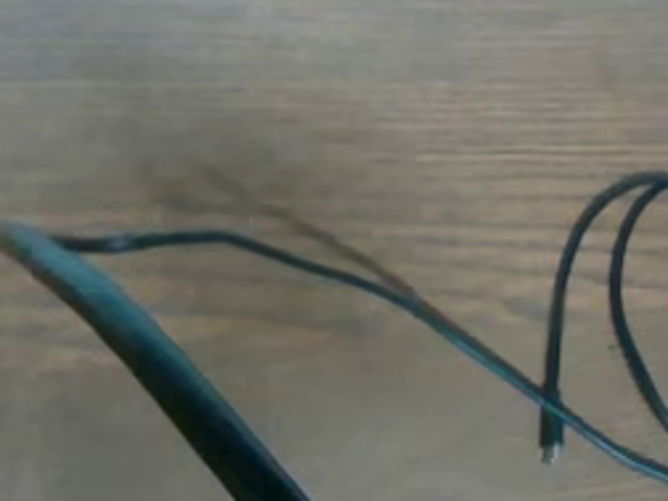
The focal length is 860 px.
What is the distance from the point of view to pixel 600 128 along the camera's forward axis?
0.44m

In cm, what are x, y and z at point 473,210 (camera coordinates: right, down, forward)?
(6.8, -1.9, 41.5)

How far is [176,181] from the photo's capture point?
0.40m

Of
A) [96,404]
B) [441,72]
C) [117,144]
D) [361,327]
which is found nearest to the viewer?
[96,404]

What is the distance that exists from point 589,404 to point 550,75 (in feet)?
0.59

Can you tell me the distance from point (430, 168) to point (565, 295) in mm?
90

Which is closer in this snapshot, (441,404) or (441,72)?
(441,404)

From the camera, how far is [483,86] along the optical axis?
0.45 meters

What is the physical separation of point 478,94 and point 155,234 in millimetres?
178

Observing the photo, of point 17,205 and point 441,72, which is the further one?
point 441,72

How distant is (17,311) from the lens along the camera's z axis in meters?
0.37

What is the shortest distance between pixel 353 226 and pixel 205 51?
118 millimetres

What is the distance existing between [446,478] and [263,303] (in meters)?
0.11

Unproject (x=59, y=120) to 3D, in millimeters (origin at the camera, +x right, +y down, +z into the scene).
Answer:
(-125, -60, 411)

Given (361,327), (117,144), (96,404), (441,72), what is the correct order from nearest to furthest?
(96,404) < (361,327) < (117,144) < (441,72)

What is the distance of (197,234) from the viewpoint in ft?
1.29

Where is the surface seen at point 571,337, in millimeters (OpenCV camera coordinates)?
(111, 41, 392)

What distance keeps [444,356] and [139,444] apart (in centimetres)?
13.4

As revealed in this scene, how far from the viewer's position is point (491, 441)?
0.37 meters

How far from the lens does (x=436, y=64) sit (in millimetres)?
448

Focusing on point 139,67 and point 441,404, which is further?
point 139,67

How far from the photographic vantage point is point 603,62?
1.513ft

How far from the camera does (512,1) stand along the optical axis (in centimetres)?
47.2
